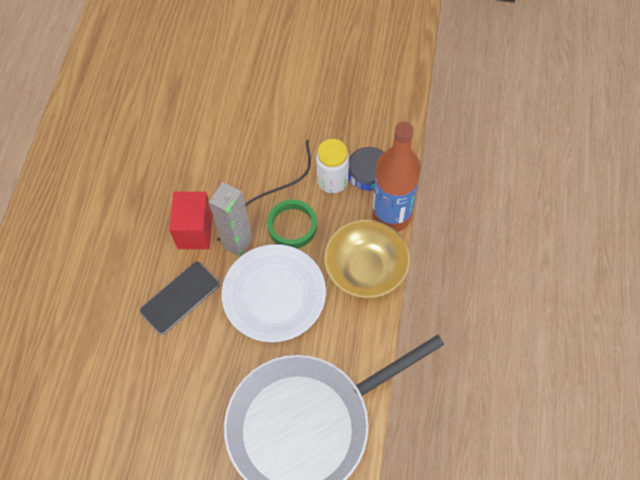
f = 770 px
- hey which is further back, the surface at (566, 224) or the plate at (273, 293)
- The surface at (566, 224)
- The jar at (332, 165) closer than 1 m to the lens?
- No
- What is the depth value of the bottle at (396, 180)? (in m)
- ~1.3 m
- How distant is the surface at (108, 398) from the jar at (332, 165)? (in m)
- ~0.6 m
